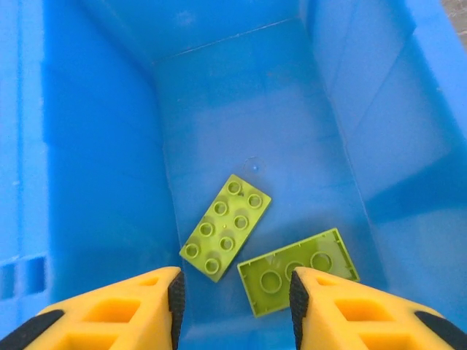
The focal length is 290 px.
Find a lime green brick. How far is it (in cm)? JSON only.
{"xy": [211, 248], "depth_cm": 18.1}
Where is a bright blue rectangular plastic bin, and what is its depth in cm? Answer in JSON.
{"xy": [326, 101], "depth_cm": 20.0}
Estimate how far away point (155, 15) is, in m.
0.191
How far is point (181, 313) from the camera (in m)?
0.089
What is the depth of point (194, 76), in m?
0.225
